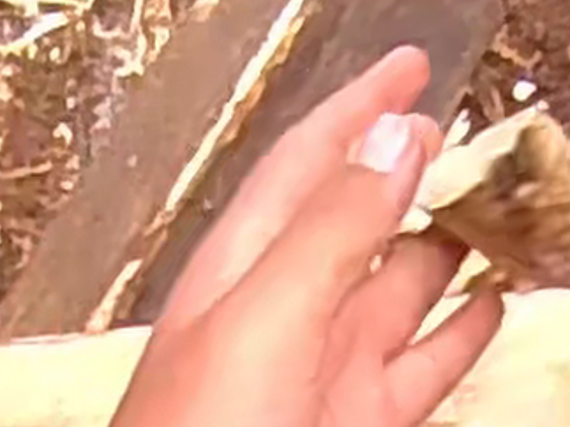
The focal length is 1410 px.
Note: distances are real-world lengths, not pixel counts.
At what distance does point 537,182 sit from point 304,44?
20.4 centimetres

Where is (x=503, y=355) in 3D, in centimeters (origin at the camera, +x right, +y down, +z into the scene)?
(7.1, 4.6, 46.0)

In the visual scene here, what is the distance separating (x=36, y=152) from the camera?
2.196ft

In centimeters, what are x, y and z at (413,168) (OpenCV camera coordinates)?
(3.0, -1.0, 32.4)

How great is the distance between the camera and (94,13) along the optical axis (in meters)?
0.696

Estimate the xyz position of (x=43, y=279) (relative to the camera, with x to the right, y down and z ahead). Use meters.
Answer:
(-0.106, 0.029, 0.620)

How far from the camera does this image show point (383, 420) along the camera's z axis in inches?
14.71

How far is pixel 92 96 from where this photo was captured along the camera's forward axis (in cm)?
67.4

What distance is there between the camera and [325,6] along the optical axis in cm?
56.0

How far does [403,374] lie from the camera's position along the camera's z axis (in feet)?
1.251

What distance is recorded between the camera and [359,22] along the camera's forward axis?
56.7 centimetres

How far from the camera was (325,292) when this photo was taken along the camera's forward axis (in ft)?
1.008

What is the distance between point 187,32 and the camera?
0.623 metres
